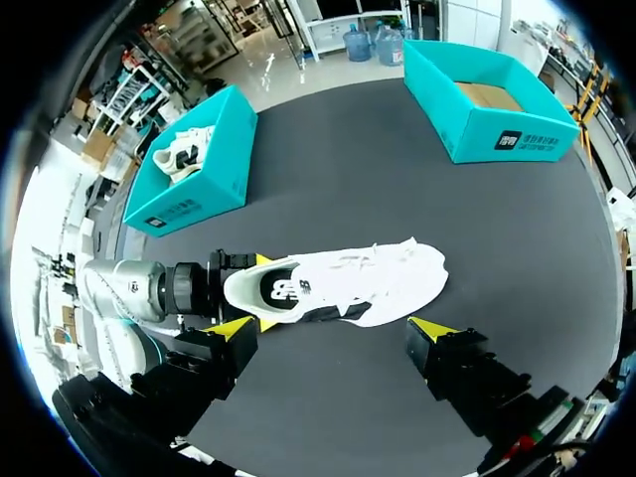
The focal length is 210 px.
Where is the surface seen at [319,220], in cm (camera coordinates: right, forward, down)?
(-2.1, 35.6, -4.2)

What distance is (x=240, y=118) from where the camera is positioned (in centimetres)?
39.6

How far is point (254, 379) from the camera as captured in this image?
1.002 feet

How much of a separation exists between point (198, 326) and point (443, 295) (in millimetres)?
479

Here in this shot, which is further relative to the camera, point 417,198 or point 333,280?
point 417,198

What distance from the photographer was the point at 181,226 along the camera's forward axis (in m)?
0.437

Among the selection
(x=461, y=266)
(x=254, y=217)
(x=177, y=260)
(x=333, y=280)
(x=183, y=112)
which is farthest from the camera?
(x=183, y=112)

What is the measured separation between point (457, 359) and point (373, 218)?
0.288 m

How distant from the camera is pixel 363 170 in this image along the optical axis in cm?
36.3

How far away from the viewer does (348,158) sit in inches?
14.85

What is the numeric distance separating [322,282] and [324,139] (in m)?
0.314

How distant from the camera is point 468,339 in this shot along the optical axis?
67 mm

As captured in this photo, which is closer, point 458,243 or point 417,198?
point 458,243

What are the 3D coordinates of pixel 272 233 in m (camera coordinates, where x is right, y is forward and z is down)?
(-0.108, 0.372, -0.021)

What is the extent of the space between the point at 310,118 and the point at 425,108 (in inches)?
10.64

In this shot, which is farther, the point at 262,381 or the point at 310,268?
the point at 262,381

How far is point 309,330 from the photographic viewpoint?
12.20 inches

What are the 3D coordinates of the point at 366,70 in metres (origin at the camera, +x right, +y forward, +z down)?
(0.354, 1.577, -1.806)

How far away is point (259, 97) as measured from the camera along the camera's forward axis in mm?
1821

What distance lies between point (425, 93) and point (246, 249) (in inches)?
19.14

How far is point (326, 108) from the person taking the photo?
43.4cm

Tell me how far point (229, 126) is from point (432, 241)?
1.475ft

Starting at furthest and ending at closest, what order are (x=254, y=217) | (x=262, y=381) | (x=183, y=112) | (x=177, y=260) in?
(x=183, y=112) > (x=177, y=260) > (x=254, y=217) > (x=262, y=381)
